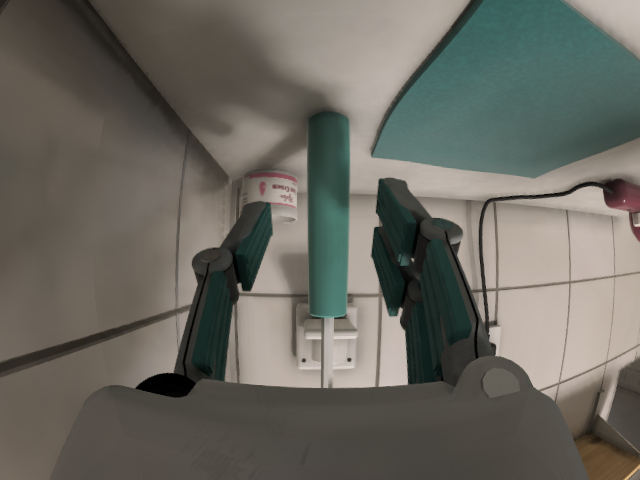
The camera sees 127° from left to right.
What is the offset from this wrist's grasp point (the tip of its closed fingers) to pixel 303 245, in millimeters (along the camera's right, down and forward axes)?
(-24, 10, 260)

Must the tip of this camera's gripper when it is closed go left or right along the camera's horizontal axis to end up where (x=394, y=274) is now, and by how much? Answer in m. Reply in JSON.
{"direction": "right", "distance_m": 0.028}

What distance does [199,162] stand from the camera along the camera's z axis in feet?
0.861

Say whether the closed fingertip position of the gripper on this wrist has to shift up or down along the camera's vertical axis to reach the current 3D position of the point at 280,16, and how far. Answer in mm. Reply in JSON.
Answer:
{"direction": "up", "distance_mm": 89}

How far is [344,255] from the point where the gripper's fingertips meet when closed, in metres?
0.047

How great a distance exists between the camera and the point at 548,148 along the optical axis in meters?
0.183

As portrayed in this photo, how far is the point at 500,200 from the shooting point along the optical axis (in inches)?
14.53

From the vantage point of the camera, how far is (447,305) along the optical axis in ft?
0.198

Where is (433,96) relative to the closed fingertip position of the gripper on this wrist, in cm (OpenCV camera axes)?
(6.3, -7.9, 1.1)

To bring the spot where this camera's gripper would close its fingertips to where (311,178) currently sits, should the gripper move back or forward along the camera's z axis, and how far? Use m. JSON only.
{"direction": "forward", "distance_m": 0.047}

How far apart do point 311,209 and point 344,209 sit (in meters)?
0.020

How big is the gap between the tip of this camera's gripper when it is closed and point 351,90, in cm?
8.8

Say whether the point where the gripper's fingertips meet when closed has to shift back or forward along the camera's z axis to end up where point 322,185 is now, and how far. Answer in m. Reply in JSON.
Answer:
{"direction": "forward", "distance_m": 0.042}

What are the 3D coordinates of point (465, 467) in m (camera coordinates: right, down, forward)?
(0.018, 0.028, 0.025)

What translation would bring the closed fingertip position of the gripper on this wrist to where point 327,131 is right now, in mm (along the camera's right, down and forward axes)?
(3, -66, 43)

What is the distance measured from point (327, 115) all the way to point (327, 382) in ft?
0.563

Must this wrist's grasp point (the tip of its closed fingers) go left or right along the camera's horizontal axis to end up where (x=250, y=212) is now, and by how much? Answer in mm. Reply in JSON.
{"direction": "left", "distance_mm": 33}

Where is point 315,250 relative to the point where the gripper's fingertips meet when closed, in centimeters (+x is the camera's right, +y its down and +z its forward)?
(-0.4, 0.8, 4.2)

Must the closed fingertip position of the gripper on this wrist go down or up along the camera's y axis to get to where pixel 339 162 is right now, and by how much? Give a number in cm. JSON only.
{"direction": "up", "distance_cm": 4.6}
